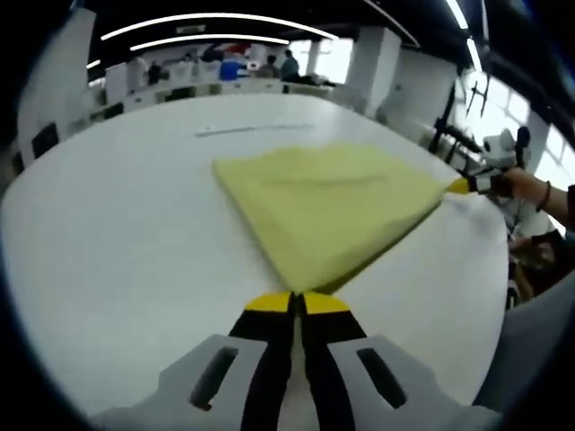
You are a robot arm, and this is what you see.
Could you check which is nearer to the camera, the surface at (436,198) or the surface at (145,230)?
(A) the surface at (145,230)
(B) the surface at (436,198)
(A) the surface at (145,230)

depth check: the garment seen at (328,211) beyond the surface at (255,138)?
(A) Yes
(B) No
(B) No

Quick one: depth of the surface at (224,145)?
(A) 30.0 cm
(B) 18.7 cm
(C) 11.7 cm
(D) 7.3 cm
(A) 30.0 cm

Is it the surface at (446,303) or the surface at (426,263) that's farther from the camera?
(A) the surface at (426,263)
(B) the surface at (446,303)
(A) the surface at (426,263)

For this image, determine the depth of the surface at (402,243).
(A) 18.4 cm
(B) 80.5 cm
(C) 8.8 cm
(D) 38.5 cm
(A) 18.4 cm

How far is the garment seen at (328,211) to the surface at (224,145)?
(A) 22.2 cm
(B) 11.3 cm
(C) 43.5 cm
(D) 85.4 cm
(A) 22.2 cm

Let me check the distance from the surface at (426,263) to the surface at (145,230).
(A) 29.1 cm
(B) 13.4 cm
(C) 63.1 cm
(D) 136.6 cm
(A) 29.1 cm

